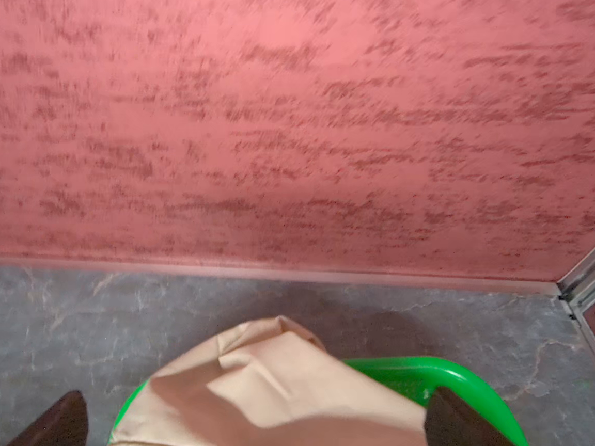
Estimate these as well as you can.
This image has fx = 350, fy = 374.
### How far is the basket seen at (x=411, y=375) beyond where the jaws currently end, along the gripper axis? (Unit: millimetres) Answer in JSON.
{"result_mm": 177}

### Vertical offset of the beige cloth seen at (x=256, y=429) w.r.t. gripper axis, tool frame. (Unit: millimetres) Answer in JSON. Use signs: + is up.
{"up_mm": -144}

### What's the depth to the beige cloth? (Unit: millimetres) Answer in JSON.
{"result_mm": 238}

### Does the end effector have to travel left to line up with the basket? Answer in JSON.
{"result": false}

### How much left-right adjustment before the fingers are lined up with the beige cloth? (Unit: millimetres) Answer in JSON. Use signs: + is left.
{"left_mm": -5}

